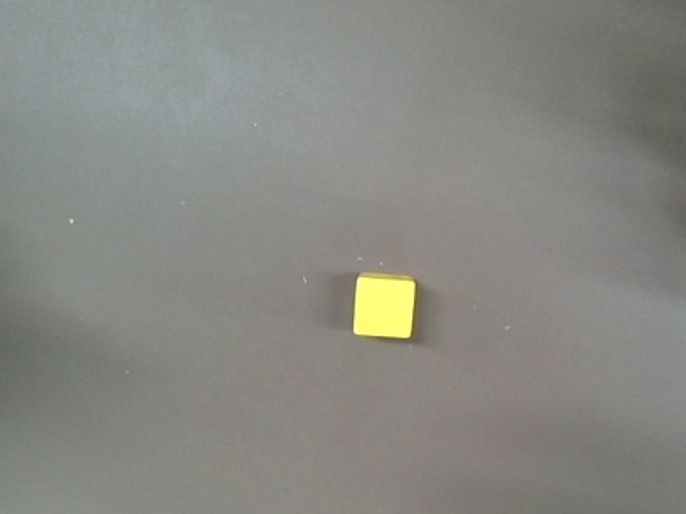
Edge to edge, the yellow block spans 51 millimetres.
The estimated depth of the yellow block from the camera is 537 millimetres.
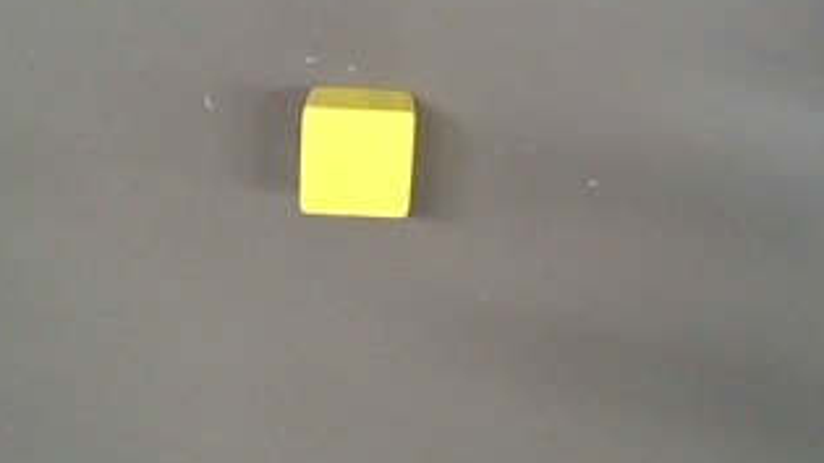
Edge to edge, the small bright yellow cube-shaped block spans 52 millimetres.
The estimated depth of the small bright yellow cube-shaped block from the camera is 446 millimetres.
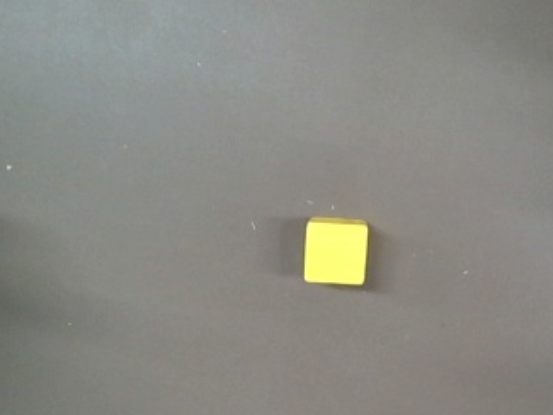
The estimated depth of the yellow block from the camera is 536 millimetres.
